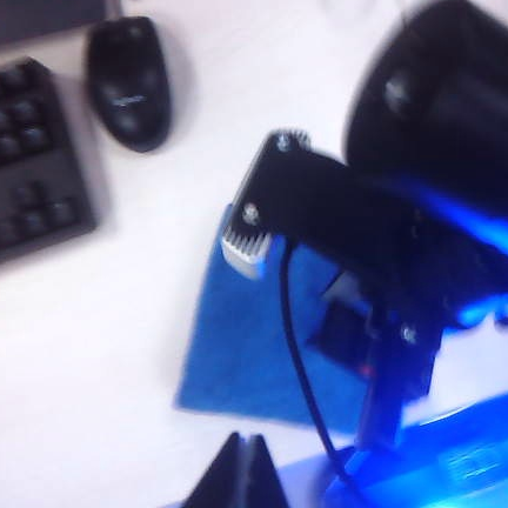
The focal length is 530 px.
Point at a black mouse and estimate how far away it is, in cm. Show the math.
Position in the image: (127, 75)
Edges: (116, 20), (139, 150)
Span in pixels = √((139 − 116)² + (150 − 20)²) = 132 px
Real span ≈ 10.6 cm
Depth = focal length × real span / span in pixels = 530 × 10.6 / 132 = 42.6 cm
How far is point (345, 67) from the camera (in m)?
0.437
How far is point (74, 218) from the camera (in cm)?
38.6
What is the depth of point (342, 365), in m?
0.245
